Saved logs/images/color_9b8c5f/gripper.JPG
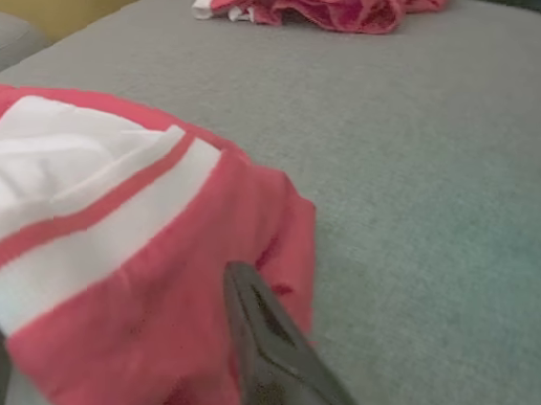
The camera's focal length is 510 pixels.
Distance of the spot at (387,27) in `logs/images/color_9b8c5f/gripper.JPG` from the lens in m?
From the lens, the spot at (387,27) in `logs/images/color_9b8c5f/gripper.JPG` is about 0.403 meters away.
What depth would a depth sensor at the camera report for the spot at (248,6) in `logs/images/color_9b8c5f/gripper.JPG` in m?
Looking through the camera, the spot at (248,6) in `logs/images/color_9b8c5f/gripper.JPG` is about 0.420 meters away.
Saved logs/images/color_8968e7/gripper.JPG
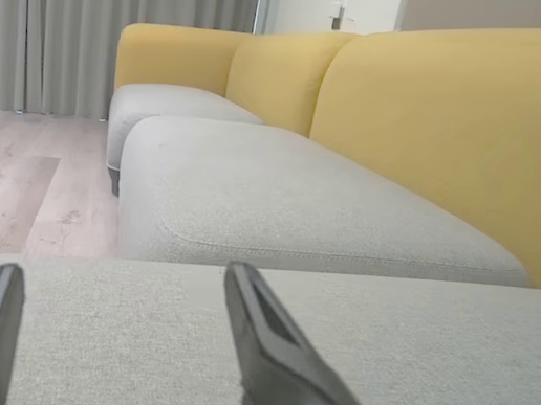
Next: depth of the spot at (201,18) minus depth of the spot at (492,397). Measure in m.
The distance from the camera to the spot at (201,18) exceeds that to the spot at (492,397) by 3.218 meters.
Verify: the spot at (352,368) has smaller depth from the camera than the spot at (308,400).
nope
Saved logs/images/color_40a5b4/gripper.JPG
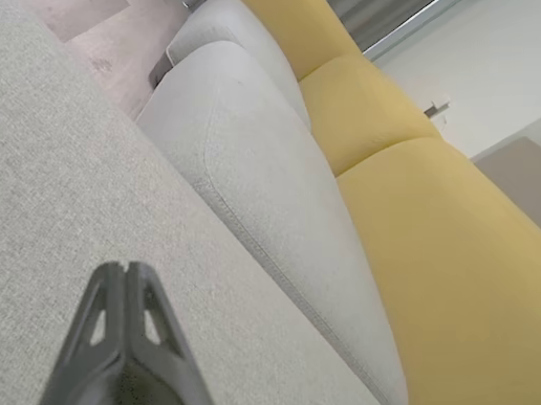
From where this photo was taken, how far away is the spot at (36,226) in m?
The camera sees the spot at (36,226) at a depth of 0.213 meters.
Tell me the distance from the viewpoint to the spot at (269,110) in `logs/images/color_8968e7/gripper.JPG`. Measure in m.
The distance between the camera and the spot at (269,110) in `logs/images/color_8968e7/gripper.JPG` comes out to 2.141 meters.
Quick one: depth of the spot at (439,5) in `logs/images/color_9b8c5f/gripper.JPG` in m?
Relative to the camera, the spot at (439,5) in `logs/images/color_9b8c5f/gripper.JPG` sits at a depth of 0.450 meters.
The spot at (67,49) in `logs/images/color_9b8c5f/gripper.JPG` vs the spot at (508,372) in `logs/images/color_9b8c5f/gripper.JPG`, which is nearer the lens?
Of the spot at (67,49) in `logs/images/color_9b8c5f/gripper.JPG` and the spot at (508,372) in `logs/images/color_9b8c5f/gripper.JPG`, the one in front from the camera's view is the spot at (508,372) in `logs/images/color_9b8c5f/gripper.JPG`.
